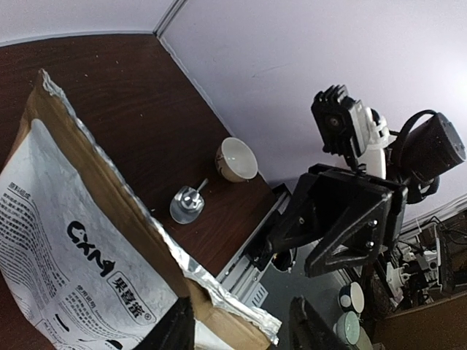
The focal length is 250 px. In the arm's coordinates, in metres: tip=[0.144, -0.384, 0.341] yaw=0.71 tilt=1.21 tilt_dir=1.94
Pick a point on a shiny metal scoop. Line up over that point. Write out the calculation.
Shiny metal scoop: at (187, 204)
Where the gripper would land: (99, 316)
Offset right in the image ≈ 0.100 m
Offset up in the image ≈ 0.222 m
Image right, in the arm's axes = (cos(yaw), sin(yaw)) = (cos(0.71), sin(0.71)) = (0.758, 0.652)
Image up, in the arm's axes = (-sin(yaw), cos(yaw)) = (-0.652, 0.758)
Move = offset right × image right + offset up × image up = 0.100 × (0.758, 0.652) + 0.222 × (-0.652, 0.758) = (-0.069, 0.233) m
Goal = tip + move = (0.144, -0.384) + (-0.069, 0.233) = (0.075, -0.151) m
Distance to move = √((-0.069)² + 0.233²) = 0.243 m
Lined up already (within 0.02 m)? 0.243 ≥ 0.02, so no
